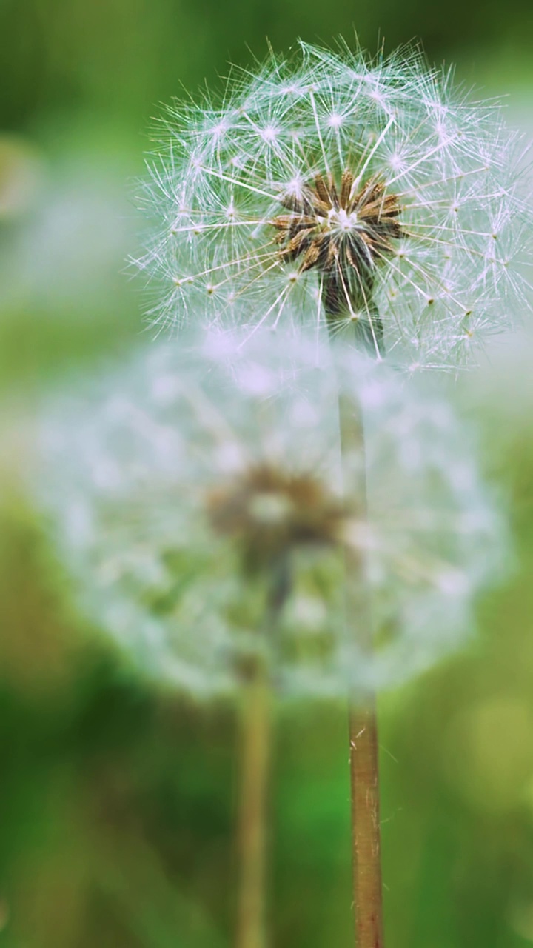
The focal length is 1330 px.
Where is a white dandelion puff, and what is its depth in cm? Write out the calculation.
Pixel: (266, 513)
Endpoints: (46, 467), (501, 562)
Size in pixels = √((501 - 46)² + (562 - 467)²) = 465 px
Actual size ≈ 4.4 cm
Depth = focal length × actual size / size in pixels = 1330 × 4.4 / 465 = 12.6 cm
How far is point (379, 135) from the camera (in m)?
0.11
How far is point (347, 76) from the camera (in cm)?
10.9
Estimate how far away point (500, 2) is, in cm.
14.4
